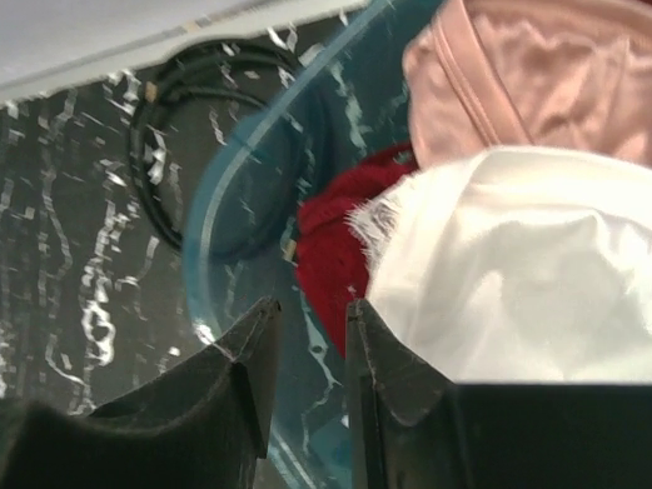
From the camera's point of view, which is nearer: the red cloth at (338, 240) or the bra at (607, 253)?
It's the bra.
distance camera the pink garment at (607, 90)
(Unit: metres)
0.203 metres or so.
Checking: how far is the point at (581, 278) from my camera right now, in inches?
Roughly 6.6 inches from the viewpoint.
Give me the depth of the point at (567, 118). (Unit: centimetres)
It's 21.1 centimetres away.
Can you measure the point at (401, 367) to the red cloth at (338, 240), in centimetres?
The distance is about 17.4 centimetres.
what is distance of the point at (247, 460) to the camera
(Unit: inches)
Depth: 4.0 inches.
